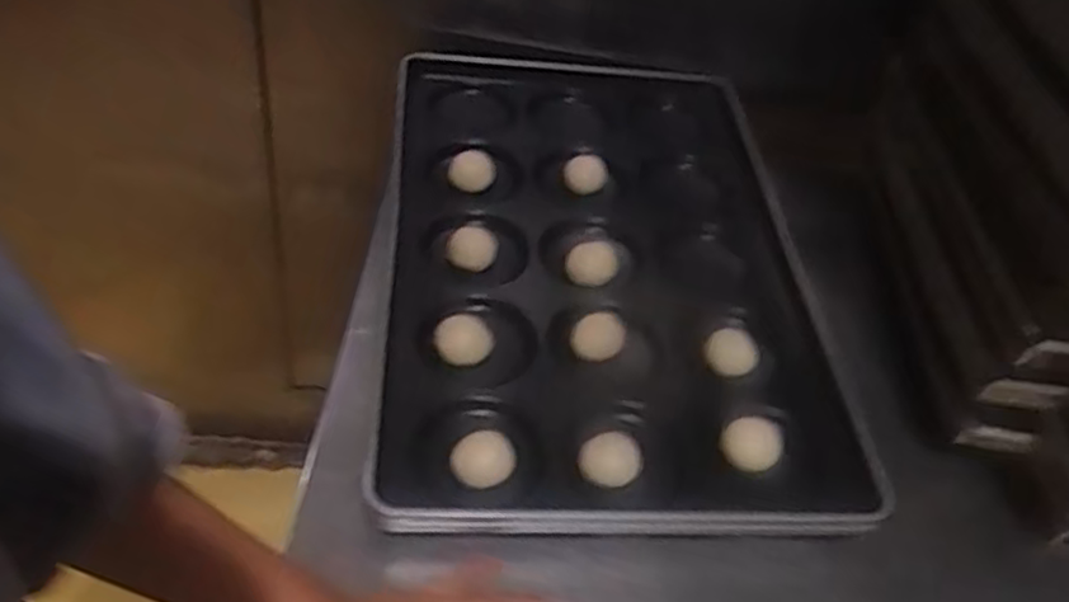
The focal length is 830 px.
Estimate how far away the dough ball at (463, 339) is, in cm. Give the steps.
Edge pixels: (431, 339), (494, 339)
True size ~ 5.5 cm
Size in pixels = 494 - 431 = 63 px
Depth = focal length * true size / size in pixels = 830 * 5.5 / 63 = 72.5 cm
